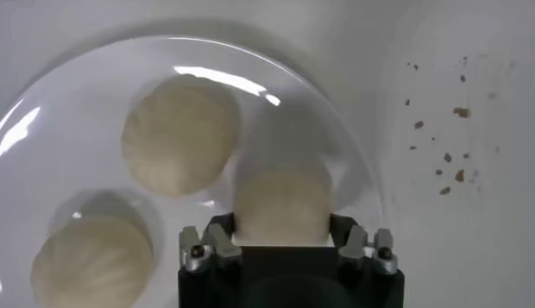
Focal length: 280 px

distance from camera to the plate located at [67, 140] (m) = 0.22
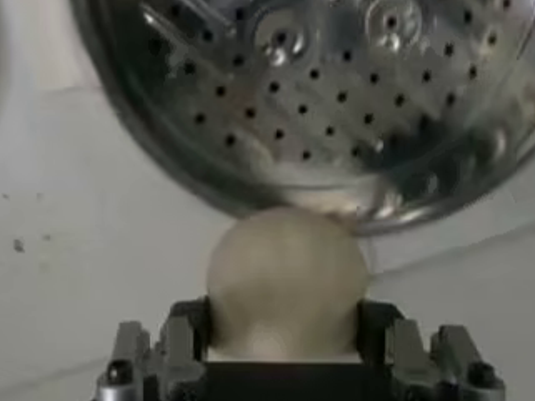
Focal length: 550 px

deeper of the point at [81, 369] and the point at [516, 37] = point at [81, 369]
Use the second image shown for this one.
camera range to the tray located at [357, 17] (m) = 0.33
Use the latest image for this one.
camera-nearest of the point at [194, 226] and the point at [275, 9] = point at [275, 9]
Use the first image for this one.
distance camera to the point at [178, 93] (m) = 0.22
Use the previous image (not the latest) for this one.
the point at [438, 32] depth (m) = 0.24
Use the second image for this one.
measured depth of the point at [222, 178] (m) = 0.35
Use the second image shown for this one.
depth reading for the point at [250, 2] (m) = 0.32
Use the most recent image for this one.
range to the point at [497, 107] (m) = 0.35
